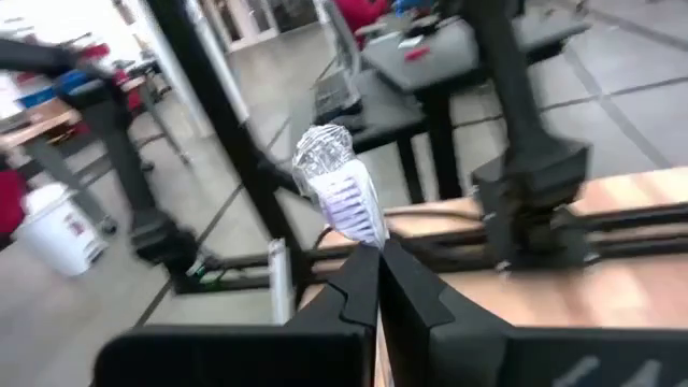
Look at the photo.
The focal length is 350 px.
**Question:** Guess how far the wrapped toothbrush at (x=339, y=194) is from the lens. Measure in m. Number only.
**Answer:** 0.11

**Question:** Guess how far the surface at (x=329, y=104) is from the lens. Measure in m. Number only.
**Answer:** 1.04

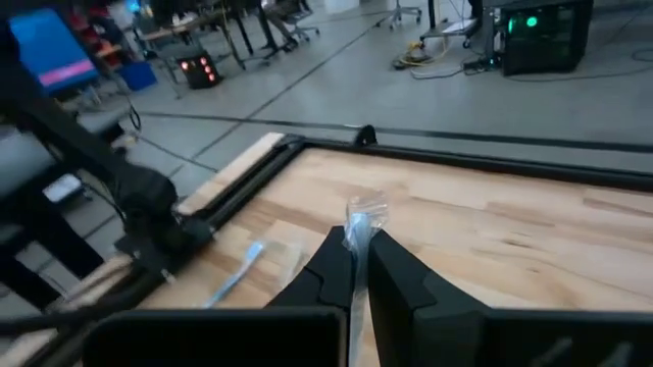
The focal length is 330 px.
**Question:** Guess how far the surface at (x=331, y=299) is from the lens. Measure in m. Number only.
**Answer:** 0.06

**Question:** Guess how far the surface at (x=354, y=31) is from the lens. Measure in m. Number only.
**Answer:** 5.32

